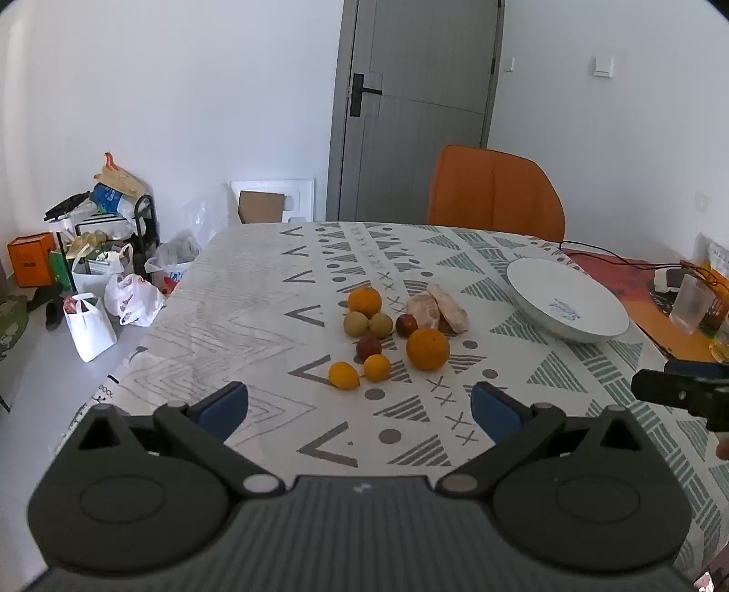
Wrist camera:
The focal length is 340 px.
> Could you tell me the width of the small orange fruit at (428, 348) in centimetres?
4.2 cm.
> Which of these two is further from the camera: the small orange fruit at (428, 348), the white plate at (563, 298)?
The white plate.
